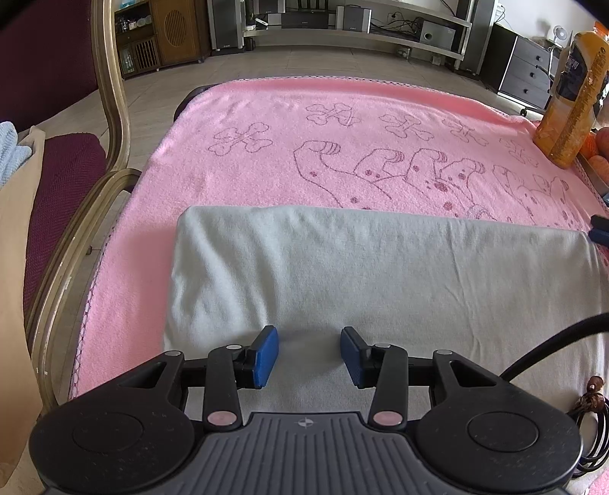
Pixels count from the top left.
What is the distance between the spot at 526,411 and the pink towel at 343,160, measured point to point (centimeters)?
24.5 cm.
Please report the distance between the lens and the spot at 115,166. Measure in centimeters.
24.9 cm.
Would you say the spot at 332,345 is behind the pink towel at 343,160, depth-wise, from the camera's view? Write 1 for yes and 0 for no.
0
